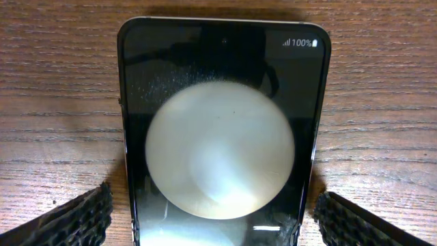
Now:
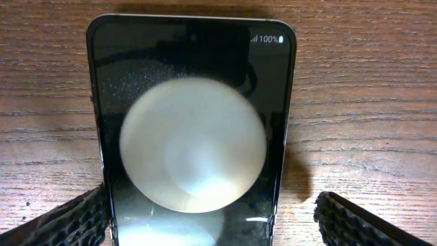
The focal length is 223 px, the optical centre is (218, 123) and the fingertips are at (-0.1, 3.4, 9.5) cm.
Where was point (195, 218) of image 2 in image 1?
[218, 224]
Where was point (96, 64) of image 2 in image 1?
[126, 67]
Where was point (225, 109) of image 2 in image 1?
[253, 114]
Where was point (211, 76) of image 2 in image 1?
[240, 81]
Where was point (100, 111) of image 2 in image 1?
[128, 114]
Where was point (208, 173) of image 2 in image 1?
[232, 179]
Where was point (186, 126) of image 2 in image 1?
[212, 131]
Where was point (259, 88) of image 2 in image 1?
[290, 93]
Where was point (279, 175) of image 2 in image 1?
[307, 184]
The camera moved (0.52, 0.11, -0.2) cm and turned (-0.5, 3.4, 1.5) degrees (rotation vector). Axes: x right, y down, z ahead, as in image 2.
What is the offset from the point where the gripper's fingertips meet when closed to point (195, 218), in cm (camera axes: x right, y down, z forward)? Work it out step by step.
In image 1: (218, 224)
Lens distortion: small
With the camera's turn undone = (218, 224) rotated by (0.5, -3.4, -1.5) degrees = (207, 222)
Disparity in x = 207 − 195 = 12 px
Pixels from centre = 207 − 218 = -11 px
Depth = (focal length × move right − pixels from centre × move ahead) ÷ disparity = (223 × 0.52 − (-11) × (-0.2)) ÷ 12 = (115.96 − 2.2) ÷ 12 = 113.76 ÷ 12 = 9.5 cm
Right of the camera = (x − centre x) × depth ÷ focal length = (195 − 218) × 9.5 ÷ 223 = -1.0 cm
Down from the camera = (y − centre y) × depth ÷ focal length = (218 − 123) × 9.5 ÷ 223 = 4.0 cm
Offset = (right, down, depth) − fingertips = (-1.0, 4.0, 9.5) − (-0.1, 3.4, 9.5) = (-0.9, 0.6, 0.0) cm
Between the fingers? yes
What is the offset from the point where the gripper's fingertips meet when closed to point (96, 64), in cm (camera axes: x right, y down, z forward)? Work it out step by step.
In image 1: (126, 67)
Lens distortion: small
With the camera's turn undone = (126, 67) rotated by (0.5, -3.4, -1.5) degrees = (108, 66)
Disparity in x = 108 − 96 = 12 px
Pixels from centre = 108 − 218 = -110 px
Depth = (focal length × move right − pixels from centre × move ahead) ÷ disparity = (223 × 0.52 − (-110) × (-0.2)) ÷ 12 = (115.96 − 22) ÷ 12 = 93.96 ÷ 12 = 7.8 cm
Right of the camera = (x − centre x) × depth ÷ focal length = (96 − 218) × 7.8 ÷ 223 = -4.3 cm
Down from the camera = (y − centre y) × depth ÷ focal length = (64 − 123) × 7.8 ÷ 223 = -2.1 cm
Offset = (right, down, depth) − fingertips = (-4.3, -2.1, 7.8) − (-0.1, 3.4, 9.5) = (-4.2, -5.5, -1.7) cm
Between the fingers? no
